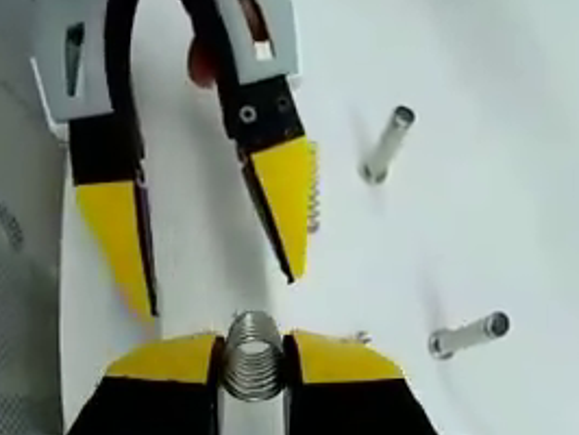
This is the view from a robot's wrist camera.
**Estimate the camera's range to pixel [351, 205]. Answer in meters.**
Pixel [351, 205] sits 0.260 meters from the camera.

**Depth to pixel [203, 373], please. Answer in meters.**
Looking through the camera, pixel [203, 373] is about 0.094 meters away.

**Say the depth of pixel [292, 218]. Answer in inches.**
From the lens, pixel [292, 218] is about 6.0 inches away.

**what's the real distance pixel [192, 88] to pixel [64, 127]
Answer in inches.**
Measured in 3D, the distance from pixel [192, 88] to pixel [64, 127] is 5.9 inches.

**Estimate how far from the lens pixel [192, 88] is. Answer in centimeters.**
Pixel [192, 88] has a depth from the camera of 28.2 centimeters.

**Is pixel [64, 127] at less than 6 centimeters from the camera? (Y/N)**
N.

